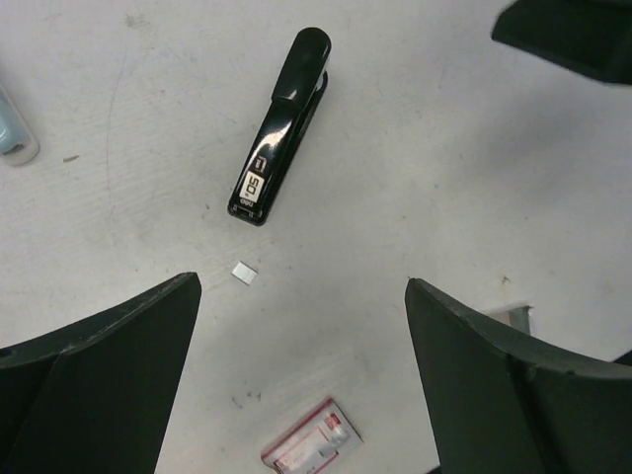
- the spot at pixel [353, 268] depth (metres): 0.320
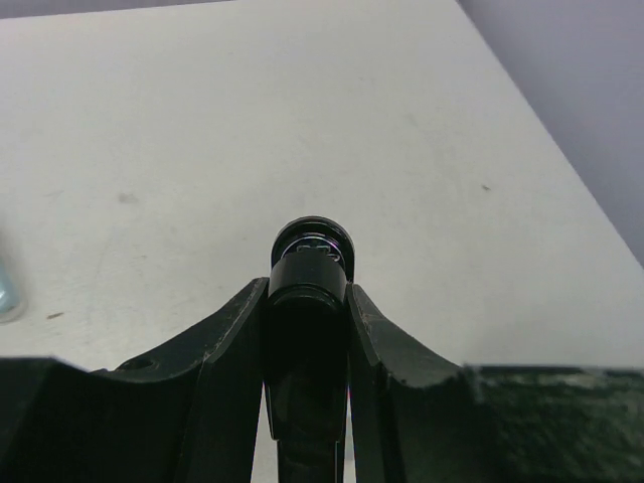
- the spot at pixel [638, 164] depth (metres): 0.567
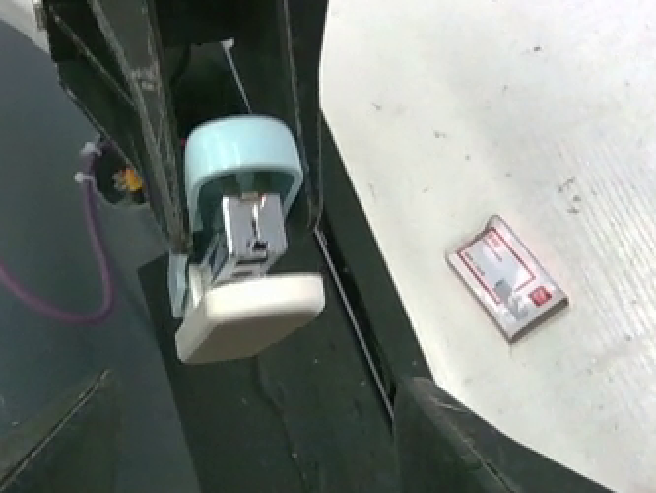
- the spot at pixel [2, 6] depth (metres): 0.456
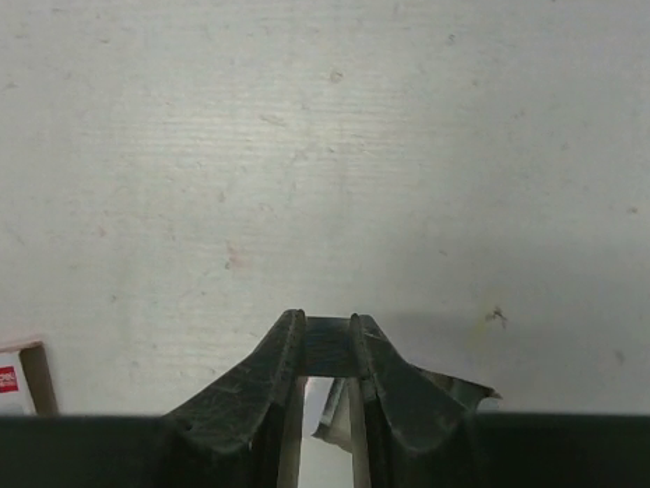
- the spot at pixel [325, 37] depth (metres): 0.202
